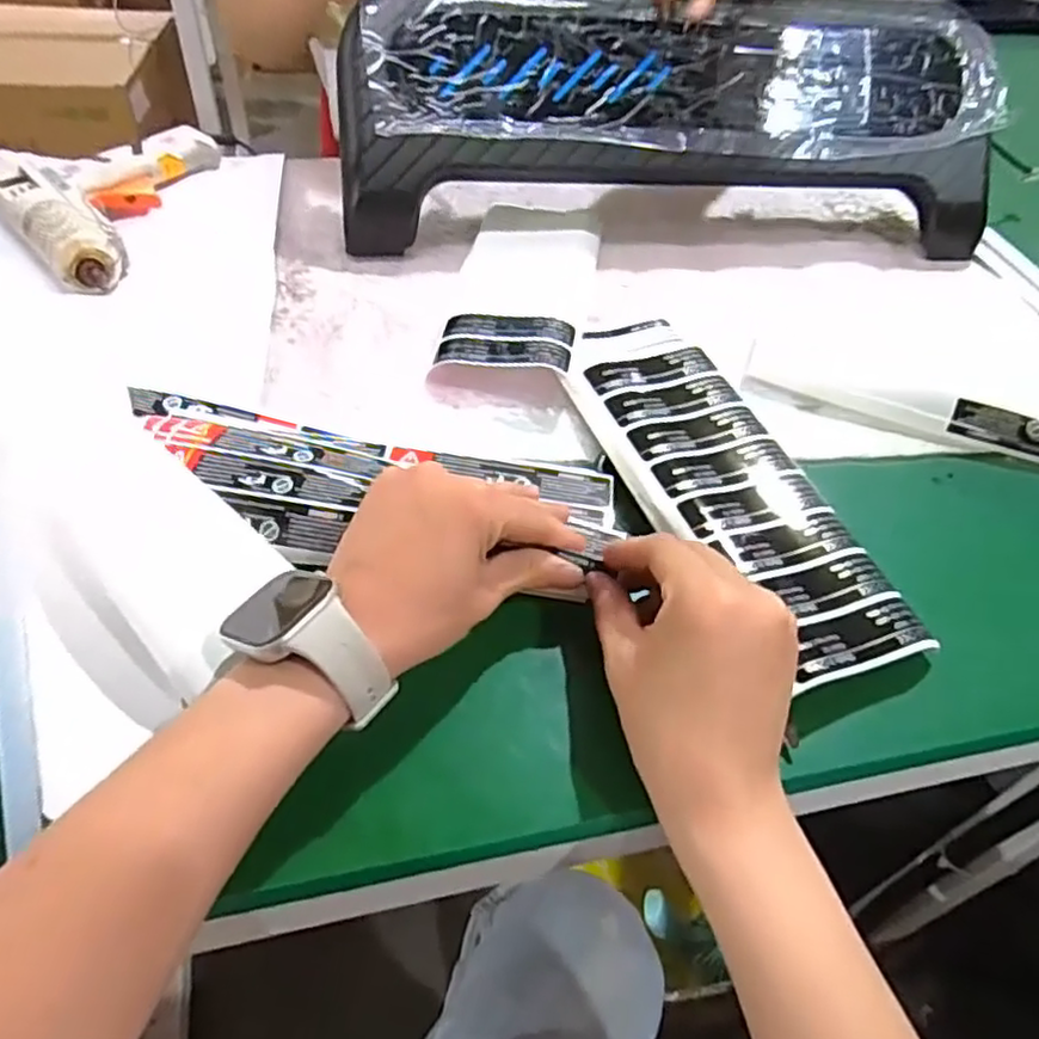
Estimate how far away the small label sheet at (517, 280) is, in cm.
53.6
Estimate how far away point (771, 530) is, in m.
0.418
